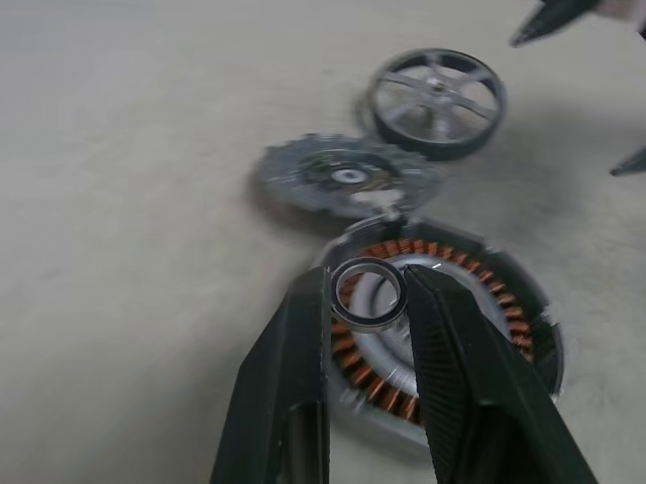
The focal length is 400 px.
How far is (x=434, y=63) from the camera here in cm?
22.4

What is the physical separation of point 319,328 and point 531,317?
101mm

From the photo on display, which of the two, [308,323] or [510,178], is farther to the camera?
[510,178]

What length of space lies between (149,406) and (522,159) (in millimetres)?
220

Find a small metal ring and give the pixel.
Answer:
(369,323)

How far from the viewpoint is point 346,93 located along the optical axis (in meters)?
0.25

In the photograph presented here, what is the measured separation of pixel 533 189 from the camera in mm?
213

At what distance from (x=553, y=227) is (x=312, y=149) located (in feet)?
0.41

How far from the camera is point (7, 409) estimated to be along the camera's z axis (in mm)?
122

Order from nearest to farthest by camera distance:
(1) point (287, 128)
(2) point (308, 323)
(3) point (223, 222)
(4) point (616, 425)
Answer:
1. (2) point (308, 323)
2. (4) point (616, 425)
3. (3) point (223, 222)
4. (1) point (287, 128)

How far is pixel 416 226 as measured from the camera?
0.16 metres

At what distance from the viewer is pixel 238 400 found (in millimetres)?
63

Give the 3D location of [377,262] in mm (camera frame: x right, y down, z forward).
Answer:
(16, 6, 121)

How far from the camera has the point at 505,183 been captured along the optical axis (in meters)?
0.21

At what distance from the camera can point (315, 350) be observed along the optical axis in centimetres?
6.7

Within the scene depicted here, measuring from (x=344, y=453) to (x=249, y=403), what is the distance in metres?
0.08

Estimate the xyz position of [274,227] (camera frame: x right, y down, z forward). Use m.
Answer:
(-0.022, -0.007, 0.180)

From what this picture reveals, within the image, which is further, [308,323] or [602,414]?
[602,414]
